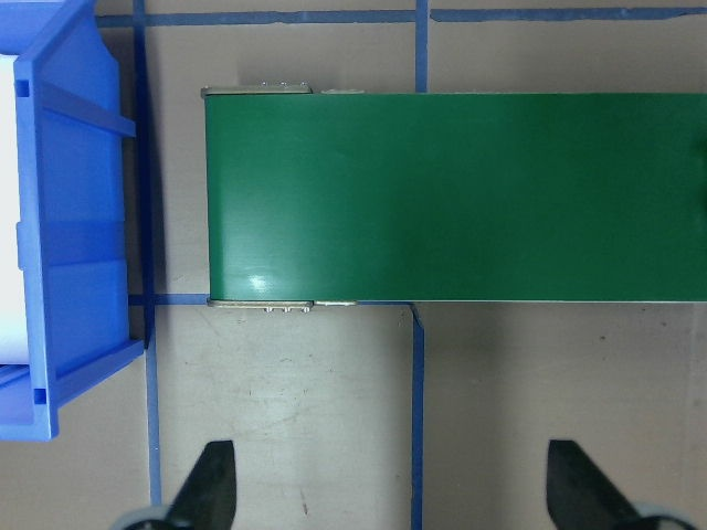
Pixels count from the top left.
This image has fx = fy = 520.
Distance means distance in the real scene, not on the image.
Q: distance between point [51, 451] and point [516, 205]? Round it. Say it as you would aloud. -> Nineteen inches.
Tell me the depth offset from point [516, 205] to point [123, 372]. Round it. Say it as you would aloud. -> Four inches.
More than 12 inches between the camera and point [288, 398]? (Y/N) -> Y.
